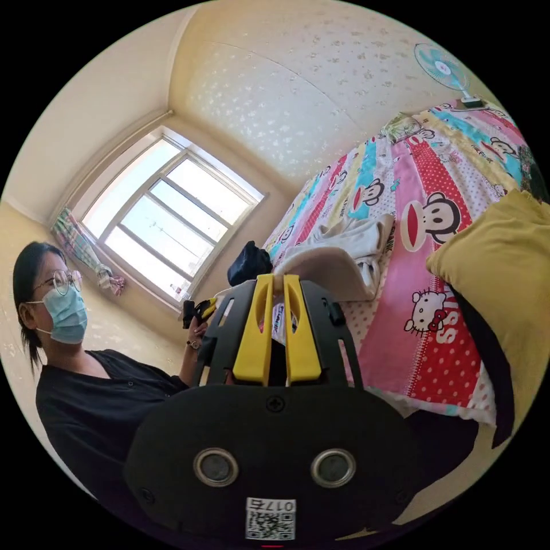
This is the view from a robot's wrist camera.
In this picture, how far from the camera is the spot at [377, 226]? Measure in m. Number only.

0.341

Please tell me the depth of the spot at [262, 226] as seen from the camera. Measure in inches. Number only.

70.8

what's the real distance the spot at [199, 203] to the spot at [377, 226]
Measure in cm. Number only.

192.7

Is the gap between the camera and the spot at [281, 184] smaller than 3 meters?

Yes

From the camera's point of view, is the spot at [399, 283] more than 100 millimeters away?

Yes

